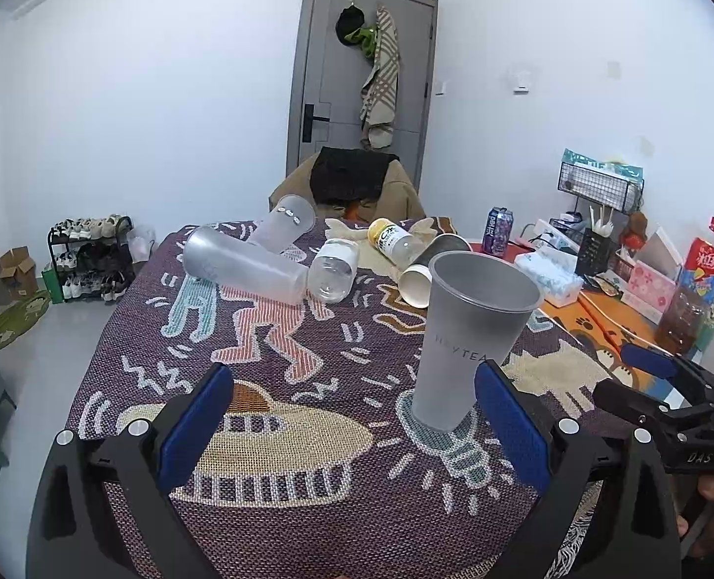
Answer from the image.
Please estimate how far the frosted cup at x=471, y=348 lies from the surface at x=447, y=30. (Unit: cm) No need to be exact. Tell me briefly. 207 centimetres
Camera distance of the frosted cup at x=471, y=348 in cm? No need to be exact. Tell me briefly. 19 centimetres, roughly.
What's the depth to the surface at x=210, y=84 in cm? No need to be exact. Tell me briefly. Approximately 128 centimetres.
how far is the surface at x=193, y=401 from the surface at x=251, y=145 in real life
(Unit: cm) No need to be exact. Tell me briefly. About 180 centimetres apart.
Looking at this photo, what's the depth of the surface at x=519, y=400 in cm? No need to be exact. Tell me briefly. It's about 8 centimetres away.
